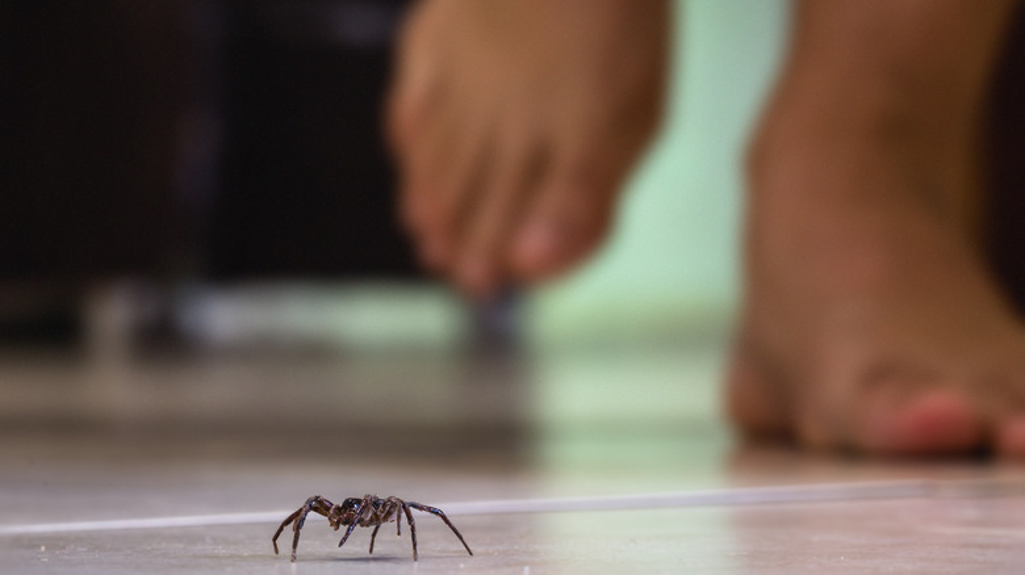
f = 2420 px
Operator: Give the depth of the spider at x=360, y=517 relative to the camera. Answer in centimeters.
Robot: 43.6 centimetres
